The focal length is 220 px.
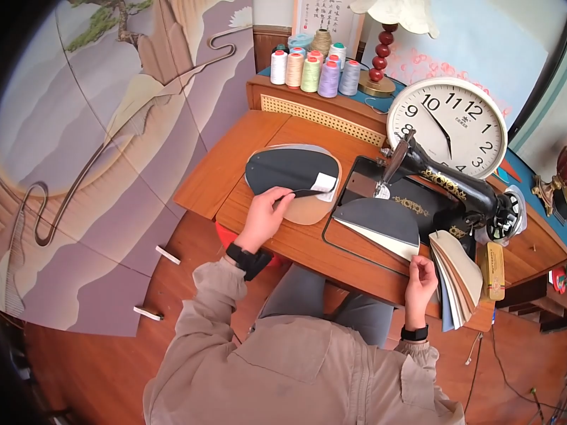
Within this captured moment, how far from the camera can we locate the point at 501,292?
0.315 metres

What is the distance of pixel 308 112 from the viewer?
63.7cm

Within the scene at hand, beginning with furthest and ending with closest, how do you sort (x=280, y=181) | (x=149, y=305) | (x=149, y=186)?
(x=149, y=305), (x=149, y=186), (x=280, y=181)

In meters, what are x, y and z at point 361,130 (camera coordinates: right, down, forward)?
(0.225, -0.245, 0.588)

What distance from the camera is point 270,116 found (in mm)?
676

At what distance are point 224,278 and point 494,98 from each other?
1.005 metres

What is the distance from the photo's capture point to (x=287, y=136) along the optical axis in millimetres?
607

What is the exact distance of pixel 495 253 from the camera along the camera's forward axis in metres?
0.364

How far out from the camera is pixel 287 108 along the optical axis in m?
0.657

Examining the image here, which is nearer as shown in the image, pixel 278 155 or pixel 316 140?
pixel 278 155

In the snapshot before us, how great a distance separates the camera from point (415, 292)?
1.137 feet

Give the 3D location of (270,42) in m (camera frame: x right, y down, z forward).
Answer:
(-0.096, -0.817, 0.820)

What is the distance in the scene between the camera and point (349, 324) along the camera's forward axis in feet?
1.858

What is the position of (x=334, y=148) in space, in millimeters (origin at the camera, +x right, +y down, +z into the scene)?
(137, -179, 579)

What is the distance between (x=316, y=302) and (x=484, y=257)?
0.528 m

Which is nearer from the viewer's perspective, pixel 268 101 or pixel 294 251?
pixel 294 251

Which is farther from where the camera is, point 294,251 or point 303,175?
point 303,175

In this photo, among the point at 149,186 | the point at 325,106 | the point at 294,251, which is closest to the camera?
the point at 294,251

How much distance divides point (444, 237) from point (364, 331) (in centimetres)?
36.0

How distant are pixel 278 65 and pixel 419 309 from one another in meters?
0.712

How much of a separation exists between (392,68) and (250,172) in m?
0.636

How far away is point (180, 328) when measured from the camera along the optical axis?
0.998 feet

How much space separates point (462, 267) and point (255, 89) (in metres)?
0.793
